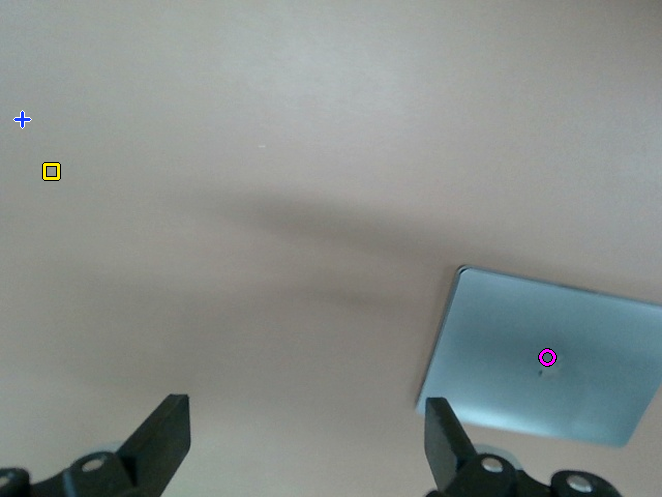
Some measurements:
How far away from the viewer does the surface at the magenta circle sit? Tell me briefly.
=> I'd say 513 millimetres.
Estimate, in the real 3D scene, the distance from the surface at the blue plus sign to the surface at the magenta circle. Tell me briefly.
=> It comes to 675 millimetres.
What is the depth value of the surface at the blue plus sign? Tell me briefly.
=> Looks like 425 millimetres.
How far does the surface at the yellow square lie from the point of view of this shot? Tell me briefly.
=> Roughly 441 millimetres.
